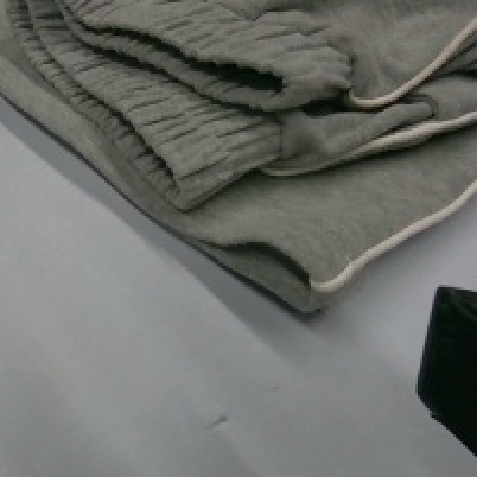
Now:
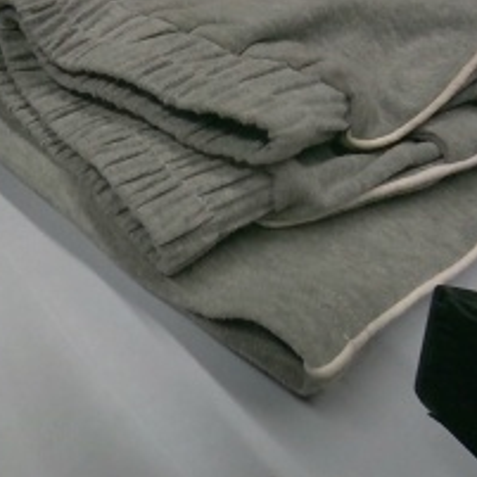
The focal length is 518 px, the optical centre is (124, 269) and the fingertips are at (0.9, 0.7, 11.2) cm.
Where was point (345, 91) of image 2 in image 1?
[349, 54]
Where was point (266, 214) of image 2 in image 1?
[275, 160]
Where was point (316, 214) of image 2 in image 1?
[319, 163]
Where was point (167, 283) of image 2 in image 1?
[182, 218]
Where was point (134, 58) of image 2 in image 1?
[157, 16]
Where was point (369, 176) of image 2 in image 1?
[368, 129]
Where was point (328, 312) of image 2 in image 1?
[332, 236]
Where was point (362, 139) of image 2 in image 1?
[363, 98]
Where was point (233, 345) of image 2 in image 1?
[243, 271]
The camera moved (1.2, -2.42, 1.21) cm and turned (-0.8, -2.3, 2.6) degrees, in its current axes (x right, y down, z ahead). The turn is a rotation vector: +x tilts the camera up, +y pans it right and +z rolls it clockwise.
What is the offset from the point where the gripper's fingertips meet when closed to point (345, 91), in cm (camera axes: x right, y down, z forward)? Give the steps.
In image 1: (349, 54)
Lens distortion: small
Corrected for the turn = (349, 54) rotated by (0.8, 2.3, -2.6) degrees = (365, 31)
Parallax in y = 31 - 91 = -60 px
Pixels from centre = 31 - 269 = -238 px
Depth = (focal length * move down - pixels from centre * move ahead) / parallax = (518 * (-2.42) - (-238) * 1.21) / (-60) = (-1253.56 - (-287.98)) / (-60) = -965.58 / (-60) = 16.1 cm
Right of the camera = (x - centre x) * depth / focal length = (345 - 124) * 16.1 / 518 = 6.9 cm
Down from the camera = (y - centre y) * depth / focal length = (91 - 269) * 16.1 / 518 = -5.5 cm
Offset = (right, down, depth) - fingertips = (6.9, -5.5, 16.1) - (0.9, 0.7, 11.2) = (6.0, -6.2, 4.9) cm
Would closing now pinch that exact spot? no
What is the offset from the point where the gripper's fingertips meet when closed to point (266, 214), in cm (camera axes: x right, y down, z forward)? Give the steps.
In image 1: (275, 160)
Lens distortion: small
Corrected for the turn = (275, 160) rotated by (0.8, 2.3, -2.6) degrees = (293, 144)
Parallax in y = 144 - 214 = -70 px
Pixels from centre = 144 - 269 = -125 px
Depth = (focal length * move down - pixels from centre * move ahead) / parallax = (518 * (-2.42) - (-125) * 1.21) / (-70) = (-1253.56 - (-151.25)) / (-70) = -1102.31 / (-70) = 15.7 cm
Right of the camera = (x - centre x) * depth / focal length = (266 - 124) * 15.7 / 518 = 4.3 cm
Down from the camera = (y - centre y) * depth / focal length = (214 - 269) * 15.7 / 518 = -1.7 cm
Offset = (right, down, depth) - fingertips = (4.3, -1.7, 15.7) - (0.9, 0.7, 11.2) = (3.4, -2.4, 4.5) cm
Would closing now pinch that exact spot? no
